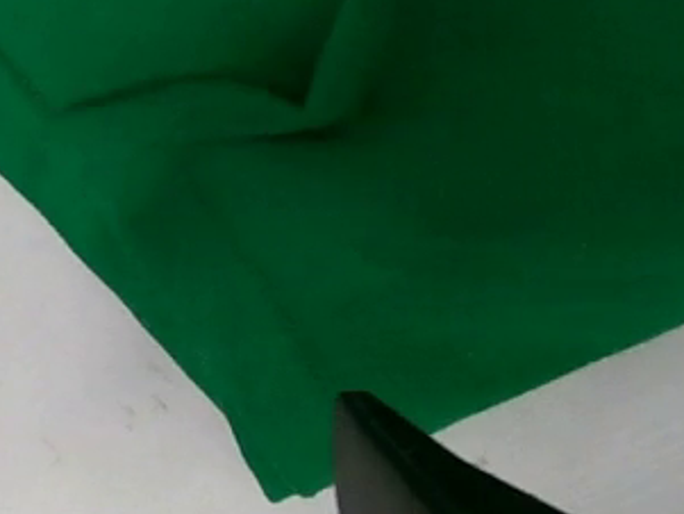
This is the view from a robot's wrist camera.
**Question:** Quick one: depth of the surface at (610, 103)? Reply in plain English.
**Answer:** The image puts the surface at (610, 103) at a depth of 16.0 cm.

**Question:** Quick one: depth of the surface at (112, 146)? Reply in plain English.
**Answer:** The image puts the surface at (112, 146) at a depth of 18.2 cm.

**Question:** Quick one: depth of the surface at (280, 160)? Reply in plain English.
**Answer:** The image puts the surface at (280, 160) at a depth of 17.6 cm.

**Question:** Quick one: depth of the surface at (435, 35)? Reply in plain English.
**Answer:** The image puts the surface at (435, 35) at a depth of 16.0 cm.

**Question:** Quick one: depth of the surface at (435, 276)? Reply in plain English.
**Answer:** The image puts the surface at (435, 276) at a depth of 18.1 cm.

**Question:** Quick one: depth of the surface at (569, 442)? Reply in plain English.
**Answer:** The image puts the surface at (569, 442) at a depth of 19.7 cm.

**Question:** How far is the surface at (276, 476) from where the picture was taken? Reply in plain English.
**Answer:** Relative to the camera, the surface at (276, 476) sits at a depth of 21.4 cm.

